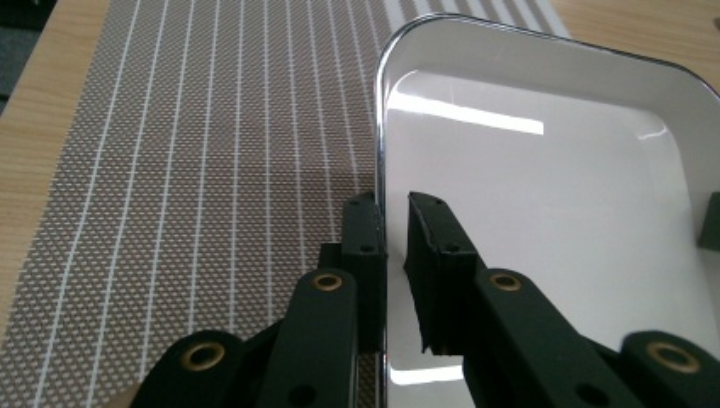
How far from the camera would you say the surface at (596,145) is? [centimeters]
17.5
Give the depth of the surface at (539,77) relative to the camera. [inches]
6.8
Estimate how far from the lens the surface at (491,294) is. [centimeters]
6.8
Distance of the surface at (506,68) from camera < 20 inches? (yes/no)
yes
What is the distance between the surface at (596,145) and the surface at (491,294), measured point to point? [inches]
5.8
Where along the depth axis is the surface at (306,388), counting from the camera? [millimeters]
48
